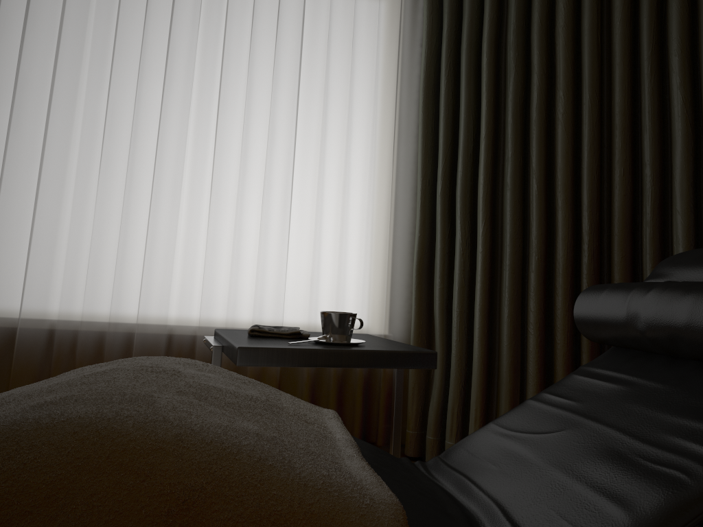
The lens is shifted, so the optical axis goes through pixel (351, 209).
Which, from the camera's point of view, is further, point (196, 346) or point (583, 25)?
point (196, 346)

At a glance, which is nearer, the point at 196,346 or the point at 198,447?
the point at 198,447

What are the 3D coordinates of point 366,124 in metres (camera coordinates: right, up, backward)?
(0.06, 0.37, -2.65)

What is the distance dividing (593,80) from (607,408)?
144 cm

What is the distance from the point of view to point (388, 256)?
2563 mm

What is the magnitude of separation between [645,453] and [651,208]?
1.34 metres

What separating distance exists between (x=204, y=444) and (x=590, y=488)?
1.87 feet

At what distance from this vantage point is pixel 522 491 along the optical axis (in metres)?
0.96

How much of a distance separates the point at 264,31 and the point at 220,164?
0.62 meters

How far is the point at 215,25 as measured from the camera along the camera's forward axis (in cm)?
257

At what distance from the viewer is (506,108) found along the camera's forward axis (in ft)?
7.72

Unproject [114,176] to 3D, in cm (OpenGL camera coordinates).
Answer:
(-96, 13, -244)

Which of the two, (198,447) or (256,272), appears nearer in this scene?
(198,447)

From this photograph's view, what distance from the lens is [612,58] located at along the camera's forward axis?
2205 millimetres

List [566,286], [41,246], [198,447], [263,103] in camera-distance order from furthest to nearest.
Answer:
[263,103]
[41,246]
[566,286]
[198,447]

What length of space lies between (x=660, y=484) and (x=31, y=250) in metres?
2.25

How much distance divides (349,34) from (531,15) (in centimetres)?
77

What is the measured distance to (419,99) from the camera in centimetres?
260

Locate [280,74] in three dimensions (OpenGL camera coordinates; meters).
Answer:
(-0.30, 0.58, -2.60)

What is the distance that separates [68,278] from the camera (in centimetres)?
235

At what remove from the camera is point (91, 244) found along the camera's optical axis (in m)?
2.37

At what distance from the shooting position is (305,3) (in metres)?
2.65

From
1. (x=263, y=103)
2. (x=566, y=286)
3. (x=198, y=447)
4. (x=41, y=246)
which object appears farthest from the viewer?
(x=263, y=103)
